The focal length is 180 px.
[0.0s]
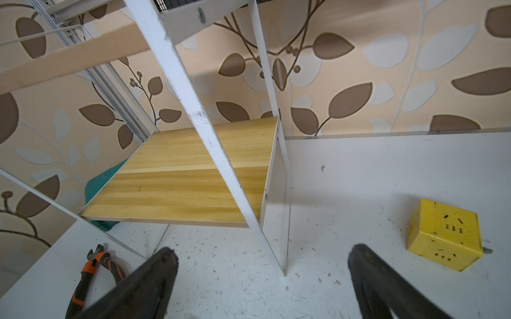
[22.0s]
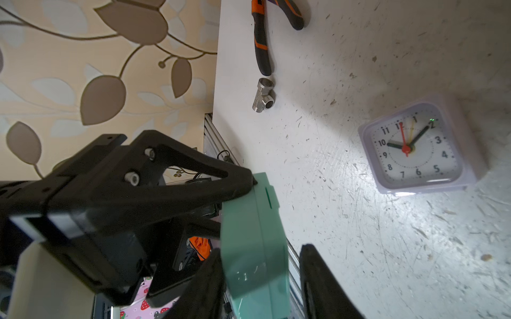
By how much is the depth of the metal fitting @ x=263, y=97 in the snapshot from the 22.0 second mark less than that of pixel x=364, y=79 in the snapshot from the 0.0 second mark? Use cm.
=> 12.7 centimetres
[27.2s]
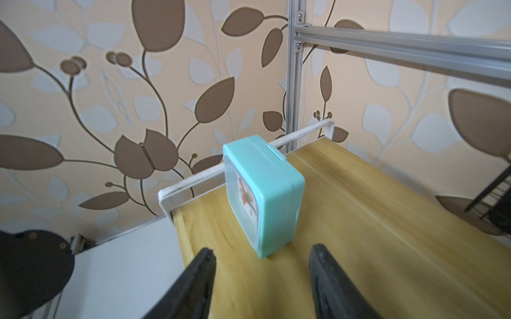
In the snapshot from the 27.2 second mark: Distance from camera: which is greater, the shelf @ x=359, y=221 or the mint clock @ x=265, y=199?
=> The shelf
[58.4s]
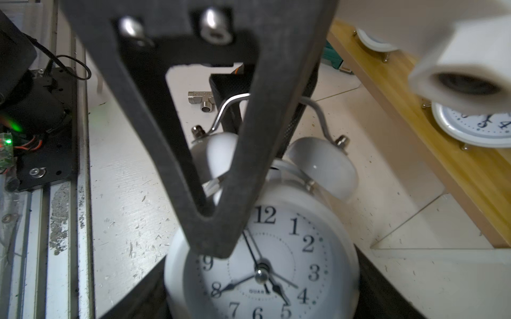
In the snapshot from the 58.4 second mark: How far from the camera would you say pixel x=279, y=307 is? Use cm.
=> 7.1 centimetres
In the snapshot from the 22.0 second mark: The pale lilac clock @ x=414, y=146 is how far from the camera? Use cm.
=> 14.6 centimetres
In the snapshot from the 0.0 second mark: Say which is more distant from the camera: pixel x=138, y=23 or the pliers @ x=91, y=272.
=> The pliers @ x=91, y=272
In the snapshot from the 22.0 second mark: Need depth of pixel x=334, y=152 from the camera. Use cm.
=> 20.9 centimetres
